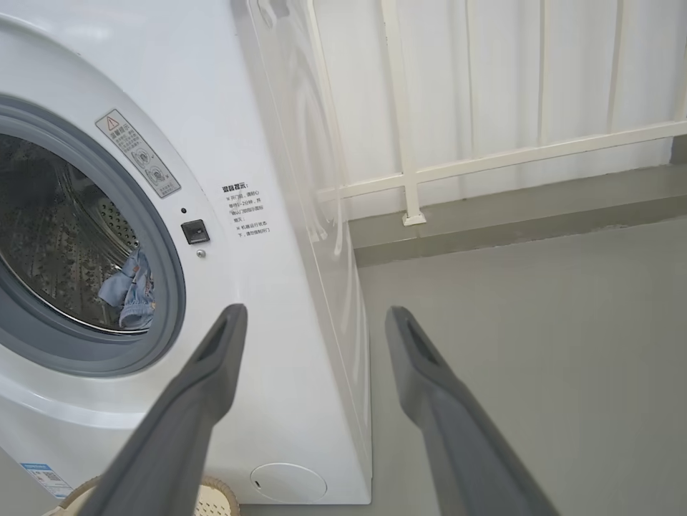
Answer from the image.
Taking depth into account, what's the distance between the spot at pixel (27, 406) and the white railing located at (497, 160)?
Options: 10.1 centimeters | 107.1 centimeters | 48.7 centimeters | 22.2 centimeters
107.1 centimeters
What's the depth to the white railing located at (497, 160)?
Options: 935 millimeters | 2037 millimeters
935 millimeters
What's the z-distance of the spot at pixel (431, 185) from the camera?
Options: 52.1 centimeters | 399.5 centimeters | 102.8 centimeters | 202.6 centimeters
102.8 centimeters
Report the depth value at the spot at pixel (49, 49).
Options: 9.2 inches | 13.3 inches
9.2 inches
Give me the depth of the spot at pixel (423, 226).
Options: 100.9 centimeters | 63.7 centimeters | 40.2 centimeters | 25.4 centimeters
100.9 centimeters
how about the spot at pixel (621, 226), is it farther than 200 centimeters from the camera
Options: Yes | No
No
